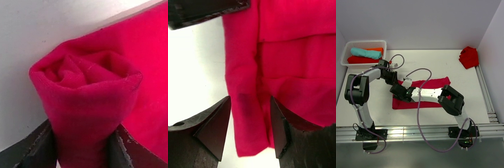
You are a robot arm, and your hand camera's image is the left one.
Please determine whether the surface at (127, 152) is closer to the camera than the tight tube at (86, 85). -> Yep.
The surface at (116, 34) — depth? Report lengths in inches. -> Approximately 5.5in.
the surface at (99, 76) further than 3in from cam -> Yep.
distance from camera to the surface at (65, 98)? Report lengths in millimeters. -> Close to 121mm.
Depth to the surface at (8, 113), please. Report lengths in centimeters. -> It's roughly 13.9cm from the lens.
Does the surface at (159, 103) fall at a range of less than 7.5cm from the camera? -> Nope.
